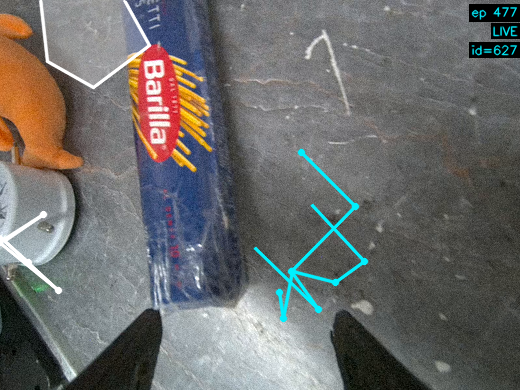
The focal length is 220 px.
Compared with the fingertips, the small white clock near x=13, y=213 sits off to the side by 0.175 metres to the left.
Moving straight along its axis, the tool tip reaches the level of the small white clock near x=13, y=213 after 0.081 metres.
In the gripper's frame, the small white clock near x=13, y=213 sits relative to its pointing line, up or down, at 0.002 metres up.
